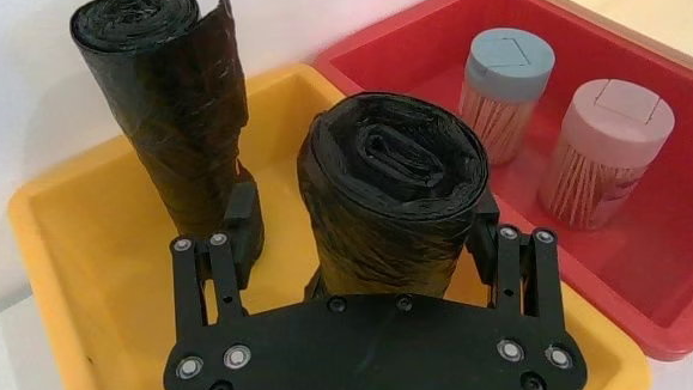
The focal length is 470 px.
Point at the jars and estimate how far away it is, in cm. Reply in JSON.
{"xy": [615, 151], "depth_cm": 23.7}
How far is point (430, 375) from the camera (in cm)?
10.1
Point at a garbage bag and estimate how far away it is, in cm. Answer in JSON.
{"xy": [390, 169], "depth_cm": 13.1}
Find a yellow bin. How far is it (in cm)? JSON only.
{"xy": [72, 254], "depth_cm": 25.0}
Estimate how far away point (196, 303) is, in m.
0.13
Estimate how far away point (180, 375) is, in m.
0.10
